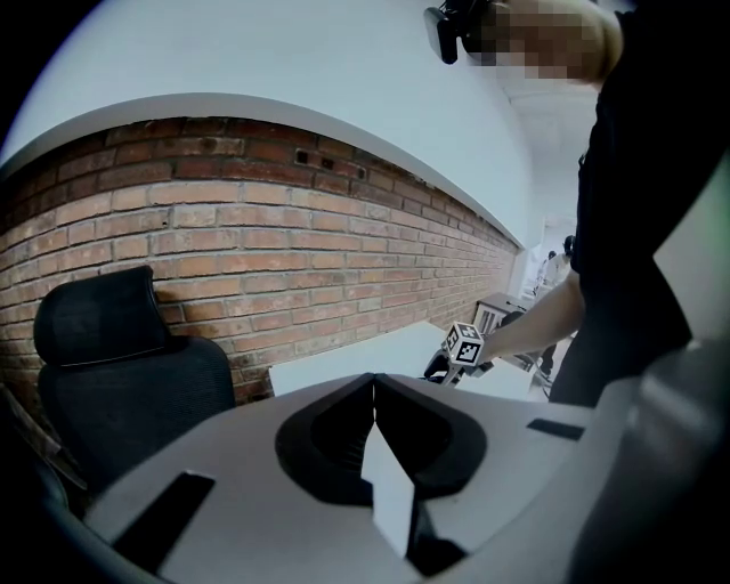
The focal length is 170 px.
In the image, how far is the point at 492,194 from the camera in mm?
829

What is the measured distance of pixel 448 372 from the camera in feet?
1.29

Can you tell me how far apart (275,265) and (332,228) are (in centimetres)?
20.1

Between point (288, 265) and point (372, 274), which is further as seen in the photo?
point (372, 274)

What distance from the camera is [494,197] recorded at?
858 millimetres

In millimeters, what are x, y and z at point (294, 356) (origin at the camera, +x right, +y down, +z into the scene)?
(-249, 225, 549)

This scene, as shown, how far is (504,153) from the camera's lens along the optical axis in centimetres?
86.2

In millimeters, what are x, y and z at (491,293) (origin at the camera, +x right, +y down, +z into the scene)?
(1437, 28, 1748)

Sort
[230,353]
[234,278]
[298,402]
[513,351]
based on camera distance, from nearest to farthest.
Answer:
[298,402], [513,351], [234,278], [230,353]

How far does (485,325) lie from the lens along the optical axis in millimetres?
1515

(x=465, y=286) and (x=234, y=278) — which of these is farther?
(x=465, y=286)

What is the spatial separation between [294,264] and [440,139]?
661 millimetres

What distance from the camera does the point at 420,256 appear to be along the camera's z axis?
790 millimetres

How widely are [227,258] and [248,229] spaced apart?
0.293 feet

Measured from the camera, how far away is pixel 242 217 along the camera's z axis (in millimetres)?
357

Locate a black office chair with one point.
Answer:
[115,378]

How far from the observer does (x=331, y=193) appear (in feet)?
1.54

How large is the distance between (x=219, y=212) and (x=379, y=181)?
1.645 feet
